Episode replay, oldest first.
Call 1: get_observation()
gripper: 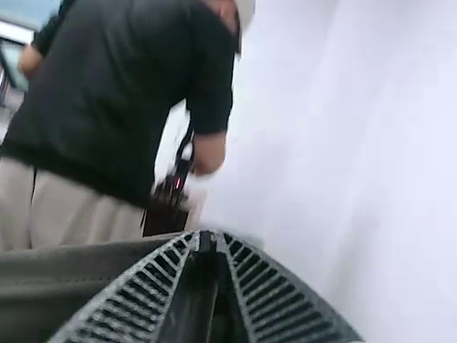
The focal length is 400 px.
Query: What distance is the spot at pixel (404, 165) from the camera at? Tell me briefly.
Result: Around 109.9 cm.
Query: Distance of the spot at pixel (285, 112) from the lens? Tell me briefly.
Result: I'd estimate 168.6 cm.
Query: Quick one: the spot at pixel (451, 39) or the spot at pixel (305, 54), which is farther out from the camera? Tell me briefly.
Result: the spot at pixel (305, 54)
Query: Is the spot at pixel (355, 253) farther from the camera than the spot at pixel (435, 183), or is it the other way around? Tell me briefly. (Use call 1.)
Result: Probably the spot at pixel (355, 253).
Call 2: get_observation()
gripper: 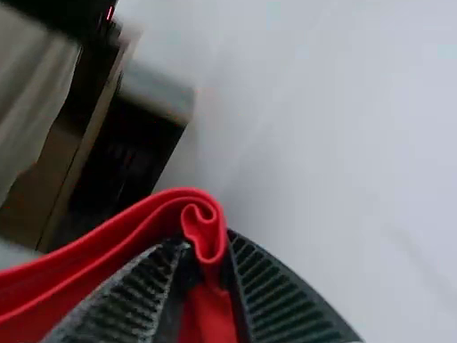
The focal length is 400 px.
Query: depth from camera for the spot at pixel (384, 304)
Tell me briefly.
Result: Around 58.7 cm.
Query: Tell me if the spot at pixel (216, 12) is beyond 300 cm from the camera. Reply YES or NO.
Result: NO
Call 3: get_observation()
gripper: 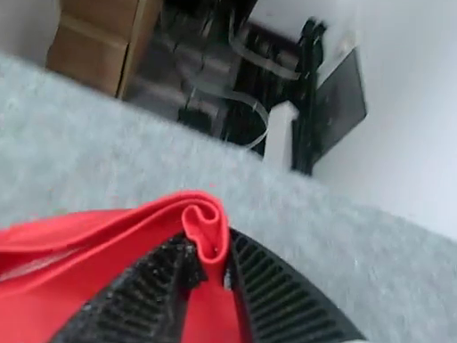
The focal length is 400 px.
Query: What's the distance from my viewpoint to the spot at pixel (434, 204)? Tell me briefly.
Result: That's 49.8 cm.
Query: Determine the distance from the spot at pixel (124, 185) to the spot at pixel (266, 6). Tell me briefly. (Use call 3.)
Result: ~97.5 cm
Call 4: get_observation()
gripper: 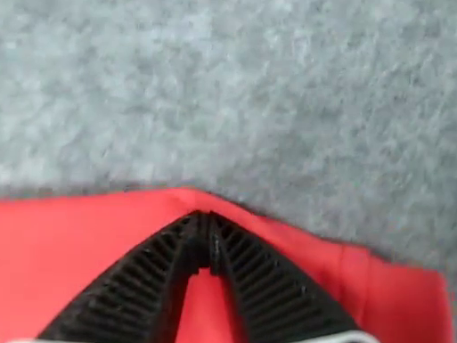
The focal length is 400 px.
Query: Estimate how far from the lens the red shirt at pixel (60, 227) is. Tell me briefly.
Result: 13.1 cm or so.
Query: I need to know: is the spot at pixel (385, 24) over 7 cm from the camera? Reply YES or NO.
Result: YES
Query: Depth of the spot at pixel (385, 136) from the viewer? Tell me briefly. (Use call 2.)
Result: About 71.7 cm from the camera.
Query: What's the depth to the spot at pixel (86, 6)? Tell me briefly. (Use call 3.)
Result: It's 83.8 cm away.
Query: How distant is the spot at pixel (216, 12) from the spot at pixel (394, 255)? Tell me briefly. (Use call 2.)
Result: I get 109.6 cm.
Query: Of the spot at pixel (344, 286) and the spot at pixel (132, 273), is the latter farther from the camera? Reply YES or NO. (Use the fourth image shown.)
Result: NO
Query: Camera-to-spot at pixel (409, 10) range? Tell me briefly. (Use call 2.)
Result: Somewhere near 80.3 cm.
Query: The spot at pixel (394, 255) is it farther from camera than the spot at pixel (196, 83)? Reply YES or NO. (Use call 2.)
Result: NO
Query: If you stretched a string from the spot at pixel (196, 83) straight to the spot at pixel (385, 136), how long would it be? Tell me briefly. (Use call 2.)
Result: roughly 93.4 cm
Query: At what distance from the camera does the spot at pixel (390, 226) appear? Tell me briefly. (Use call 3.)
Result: Depth: 31.4 cm.
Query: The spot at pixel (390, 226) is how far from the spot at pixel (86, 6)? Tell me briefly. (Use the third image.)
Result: About 77.2 cm.
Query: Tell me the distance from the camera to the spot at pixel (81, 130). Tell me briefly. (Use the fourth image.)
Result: Approximately 12.8 cm.
